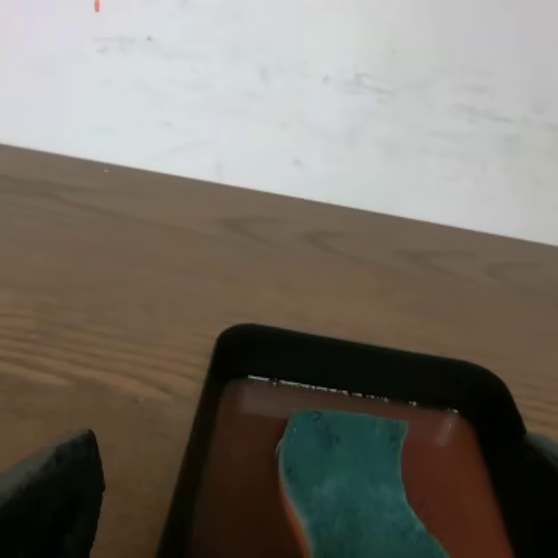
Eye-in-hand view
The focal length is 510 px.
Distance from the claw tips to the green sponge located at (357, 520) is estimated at 162 millimetres.
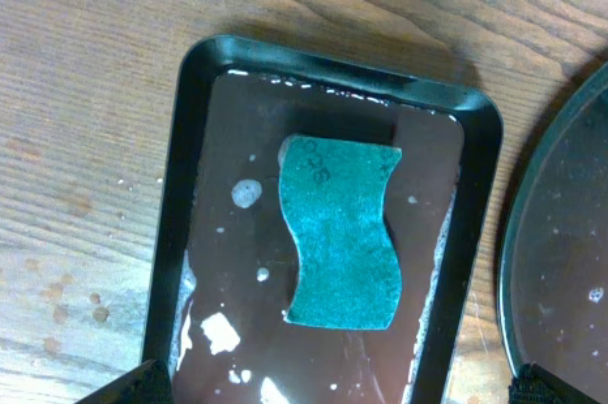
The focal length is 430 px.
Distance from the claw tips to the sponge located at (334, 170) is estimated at 168 millimetres.
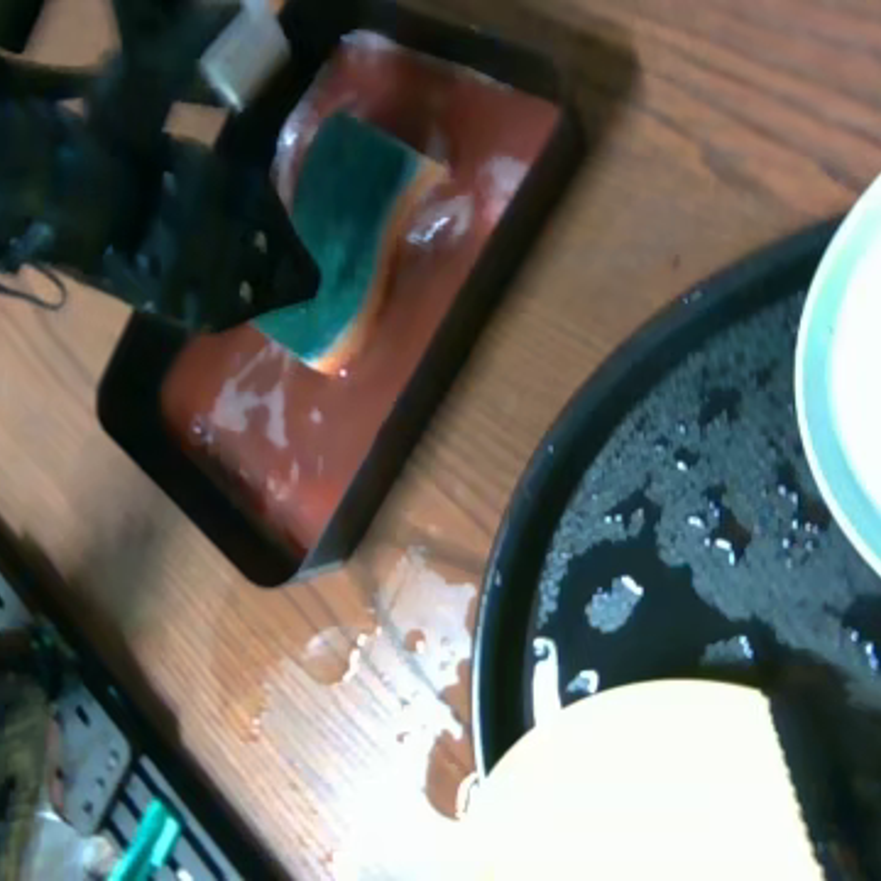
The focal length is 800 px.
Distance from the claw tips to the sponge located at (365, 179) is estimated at 330 millimetres.
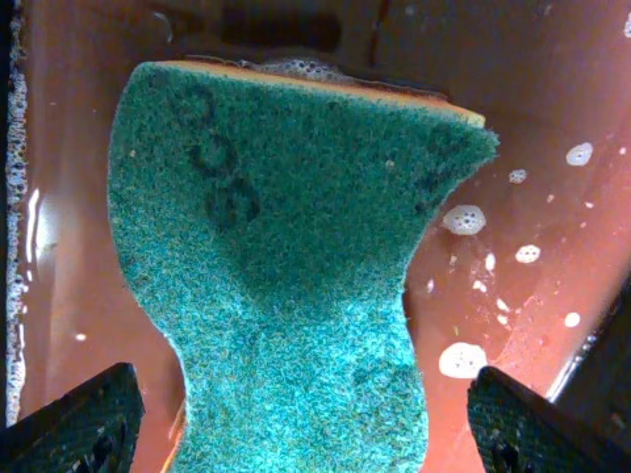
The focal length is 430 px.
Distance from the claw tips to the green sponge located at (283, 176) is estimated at 48 millimetres.
